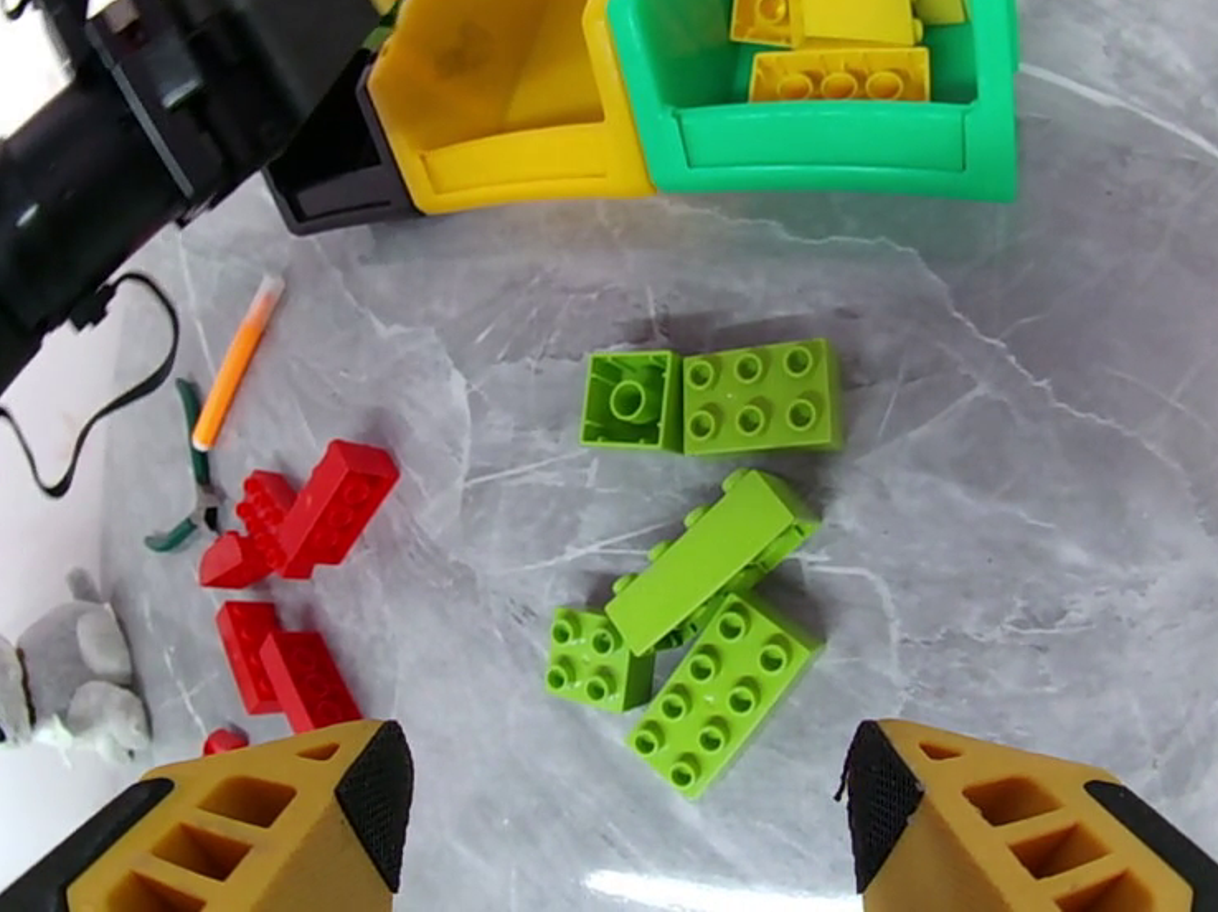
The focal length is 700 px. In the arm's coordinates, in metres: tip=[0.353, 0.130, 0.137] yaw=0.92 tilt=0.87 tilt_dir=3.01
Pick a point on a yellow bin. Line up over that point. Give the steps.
Yellow bin: at (495, 81)
Where the gripper would land: (844, 660)
Gap right in the image ~ -0.134 m
Gap up in the image ~ 0.256 m
Image right, in the arm's axes = (cos(yaw), sin(yaw)) = (cos(0.92), sin(0.92)) = (0.606, 0.796)
Image up, in the arm's axes = (-sin(yaw), cos(yaw)) = (-0.796, 0.606)
Move = gap right * image right + gap up * image up = -0.134 * (0.606, 0.796) + 0.256 * (-0.796, 0.606) = (-0.285, 0.048) m
Goal = tip + move = (0.353, 0.130) + (-0.285, 0.048) = (0.068, 0.178) m
Length of the move = sqrt((-0.285)**2 + 0.048**2) = 0.289 m
Lined up already (within 0.02 m)? 0.289 >= 0.02, so no
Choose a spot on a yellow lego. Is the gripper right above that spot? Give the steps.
Yellow lego: at (807, 75)
Where the gripper would land: (844, 660)
Gap right in the image ~ 0.012 m (measured parallel to the ground, though from here the point appears left of the landing spot)
Gap up in the image ~ 0.194 m
Image right, in the arm's axes = (cos(yaw), sin(yaw)) = (cos(0.92), sin(0.92)) = (0.606, 0.796)
Image up, in the arm's axes = (-sin(yaw), cos(yaw)) = (-0.796, 0.606)
Move = gap right * image right + gap up * image up = 0.012 * (0.606, 0.796) + 0.194 * (-0.796, 0.606) = (-0.147, 0.127) m
Goal = tip + move = (0.353, 0.130) + (-0.147, 0.127) = (0.206, 0.257) m
Length of the move = sqrt((-0.147)**2 + 0.127**2) = 0.194 m
Lined up (within 0.02 m)? 0.194 >= 0.02, so no
